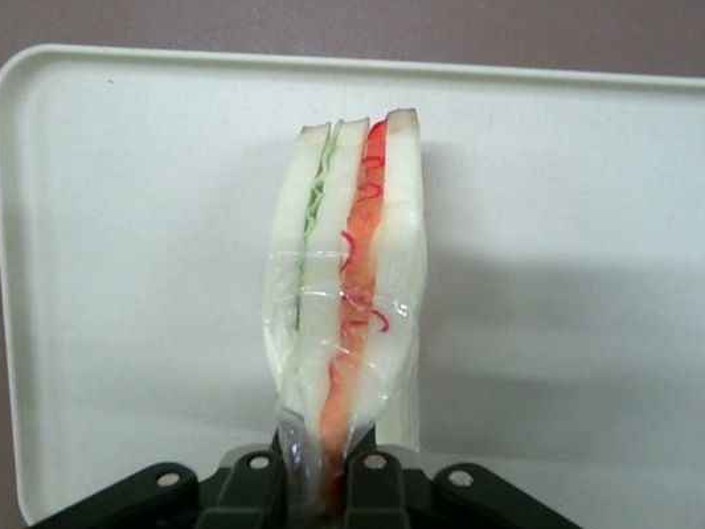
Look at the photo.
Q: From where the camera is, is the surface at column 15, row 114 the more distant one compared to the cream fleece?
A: I can't tell, because I don't see any cream fleece.
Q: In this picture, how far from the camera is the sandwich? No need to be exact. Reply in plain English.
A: Depth: 14 cm.
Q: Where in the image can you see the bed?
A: I don't see a bed.
